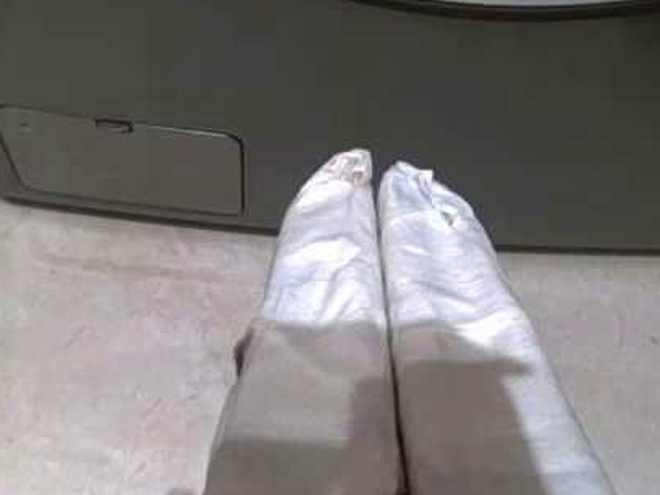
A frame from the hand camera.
Operator: how far is the point at column 232, row 253 from the point at column 659, row 126 in real life
Robot: In the real scene, the point at column 659, row 126 and the point at column 232, row 253 are separated by 0.31 metres, point to point.
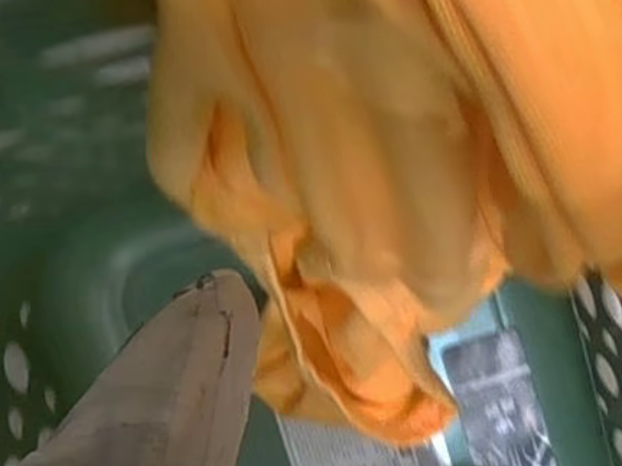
Operator: how far is the point at column 526, row 426 from the point at column 374, row 411 in real life
Robot: In the real scene, the point at column 374, row 411 and the point at column 526, row 426 are separated by 0.11 metres, point to point.
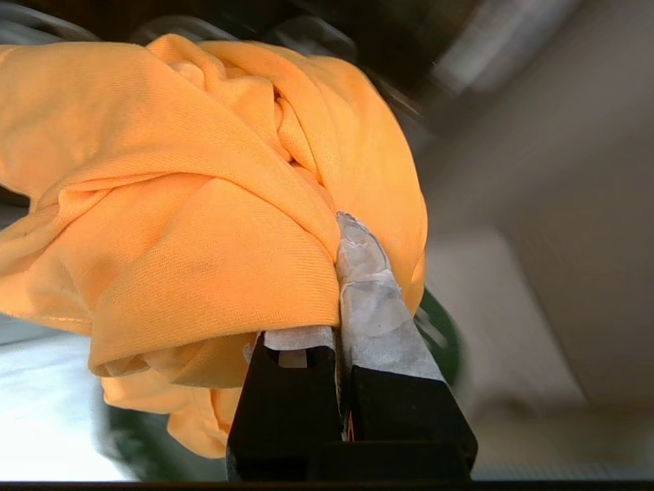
Operator: how far is the point at column 620, row 99 from the point at column 68, row 450 in real life
Robot: In the real scene, the point at column 68, row 450 and the point at column 620, row 99 are separated by 0.78 metres, point to point.
